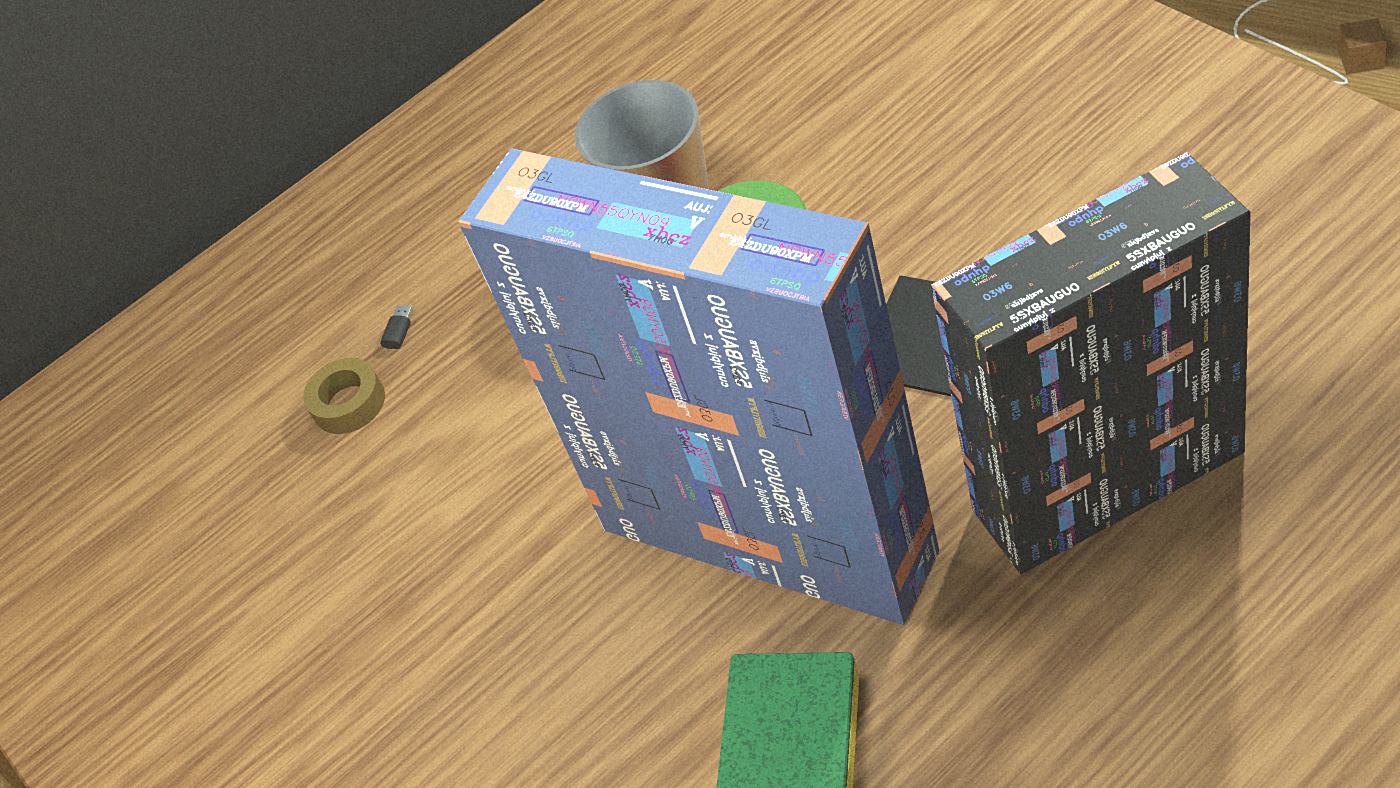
**Question:** I'm trying to tell which is farther from the camera, the plug near x=397, y=328 or the box near x=715, y=374. Use a full sentence.
**Answer:** Ranking the plug near x=397, y=328 and the box near x=715, y=374 by depth, the farther comes out as the plug.

**Question:** I'm trying to tell which is farther from the camera, the spot at pixel x=767, y=702 or the spot at pixel x=408, y=558. Use a full sentence.
**Answer:** Ranking the spot at pixel x=767, y=702 and the spot at pixel x=408, y=558 by depth, the farther comes out as the spot at pixel x=408, y=558.

**Question:** I'm trying to tell which is farther from the camera, the spot at pixel x=459, y=253 or the spot at pixel x=808, y=531. Use a full sentence.
**Answer:** Ranking the spot at pixel x=459, y=253 and the spot at pixel x=808, y=531 by depth, the farther comes out as the spot at pixel x=459, y=253.

**Question:** Report the depth value at the spot at pixel x=621, y=471. Use centimeters. Use a full sentence.
**Answer:** The spot at pixel x=621, y=471 has a depth from the camera of 106.2 centimeters.

**Question:** Please tell me the depth of the spot at pixel x=668, y=441 as seen from the camera. Use centimeters. Use a full sentence.
**Answer:** From the viewpoint of this photo, the spot at pixel x=668, y=441 is 100.4 centimeters away.

**Question:** The spot at pixel x=647, y=586 closer than 50 centimeters to the lens? (yes/no)
**Answer:** No

